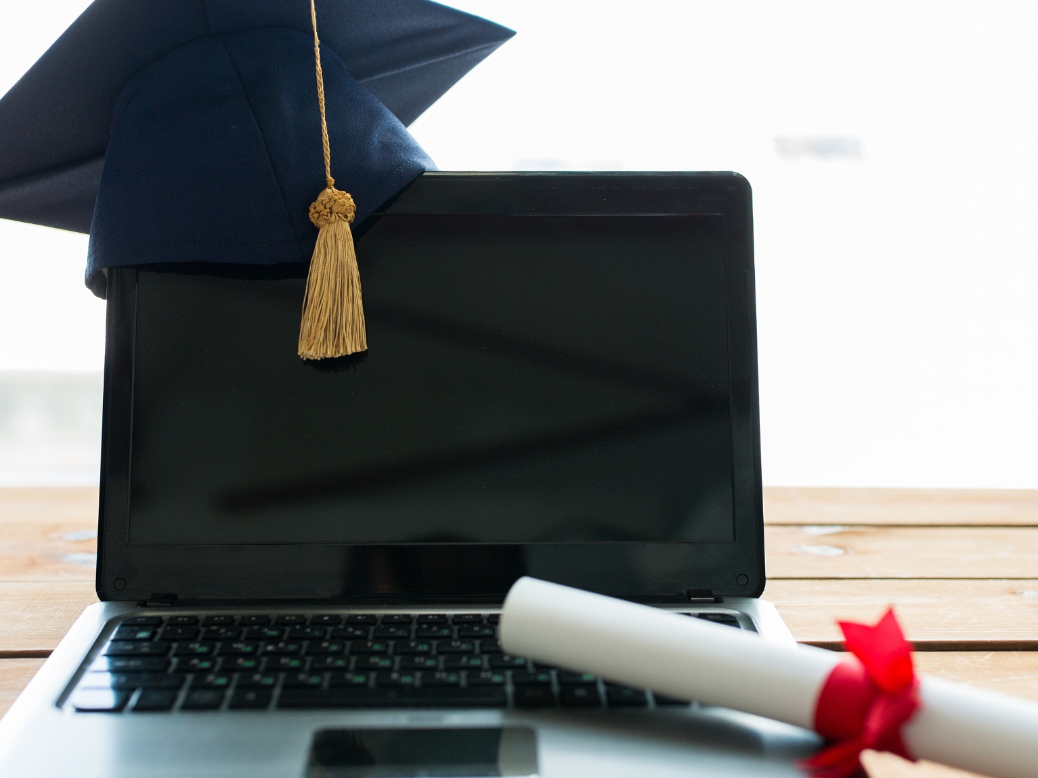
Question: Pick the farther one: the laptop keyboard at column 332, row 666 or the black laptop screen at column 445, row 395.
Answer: The black laptop screen, it's more distant.

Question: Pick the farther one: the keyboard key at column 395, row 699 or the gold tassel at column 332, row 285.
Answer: The gold tassel, it's more distant.

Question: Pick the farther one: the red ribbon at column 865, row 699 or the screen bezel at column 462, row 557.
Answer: The screen bezel, it's more distant.

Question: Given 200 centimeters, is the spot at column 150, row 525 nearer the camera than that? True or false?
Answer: True.

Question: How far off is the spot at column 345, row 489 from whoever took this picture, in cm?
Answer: 63.2 centimeters, roughly.

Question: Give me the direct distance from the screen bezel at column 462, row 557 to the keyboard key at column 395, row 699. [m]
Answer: They're about 0.137 meters apart.

